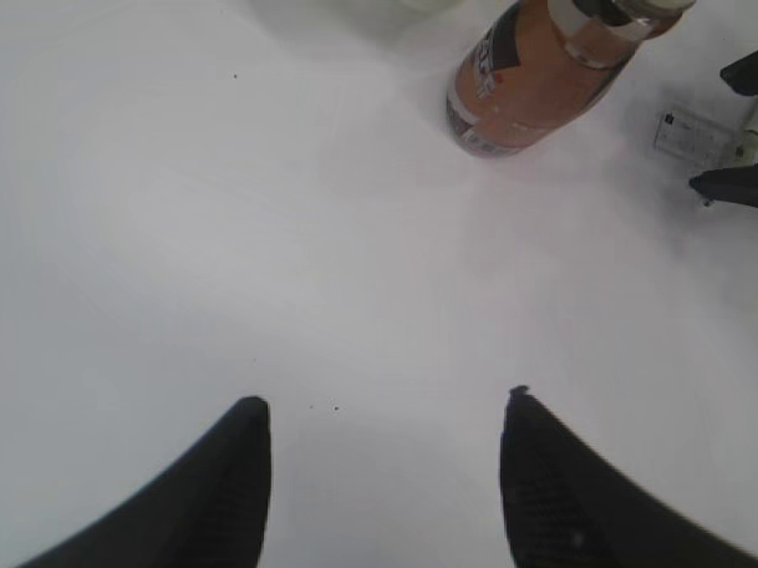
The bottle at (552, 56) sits 177 millimetres from the gripper's fingertips.
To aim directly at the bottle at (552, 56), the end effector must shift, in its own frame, up.
